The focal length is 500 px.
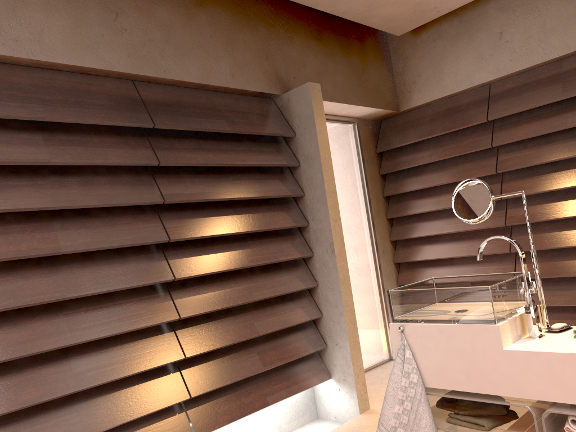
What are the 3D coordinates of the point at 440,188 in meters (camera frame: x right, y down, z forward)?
(1.20, -0.22, 3.95)

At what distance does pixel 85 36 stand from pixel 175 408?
182cm

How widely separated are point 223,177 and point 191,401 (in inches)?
46.5

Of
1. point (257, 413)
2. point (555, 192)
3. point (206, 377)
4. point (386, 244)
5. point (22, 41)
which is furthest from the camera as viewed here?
point (386, 244)

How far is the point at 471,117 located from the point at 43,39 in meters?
2.83

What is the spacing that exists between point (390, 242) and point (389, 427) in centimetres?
253

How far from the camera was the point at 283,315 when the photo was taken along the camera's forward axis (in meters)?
2.89

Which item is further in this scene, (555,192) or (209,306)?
(555,192)

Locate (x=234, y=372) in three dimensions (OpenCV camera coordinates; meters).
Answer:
(-0.28, 0.81, 2.59)

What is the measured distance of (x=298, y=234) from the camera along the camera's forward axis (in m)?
3.13

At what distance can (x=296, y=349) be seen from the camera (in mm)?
2905

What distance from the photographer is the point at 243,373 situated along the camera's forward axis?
2614 millimetres

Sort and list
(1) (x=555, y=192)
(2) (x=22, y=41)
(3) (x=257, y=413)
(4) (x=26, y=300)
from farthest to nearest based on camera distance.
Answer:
(1) (x=555, y=192), (3) (x=257, y=413), (2) (x=22, y=41), (4) (x=26, y=300)

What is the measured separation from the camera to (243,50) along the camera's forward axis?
3.04m

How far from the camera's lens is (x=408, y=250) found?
13.6ft

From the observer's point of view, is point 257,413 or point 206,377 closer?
point 206,377

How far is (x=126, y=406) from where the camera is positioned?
2.18 metres

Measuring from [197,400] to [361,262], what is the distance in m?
1.89

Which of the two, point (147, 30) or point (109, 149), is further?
point (147, 30)

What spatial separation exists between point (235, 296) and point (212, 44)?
1.44 m

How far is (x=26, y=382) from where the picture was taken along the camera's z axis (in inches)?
76.6

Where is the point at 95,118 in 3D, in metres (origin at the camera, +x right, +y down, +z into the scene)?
(-0.87, -0.44, 2.25)

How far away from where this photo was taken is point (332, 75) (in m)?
3.60
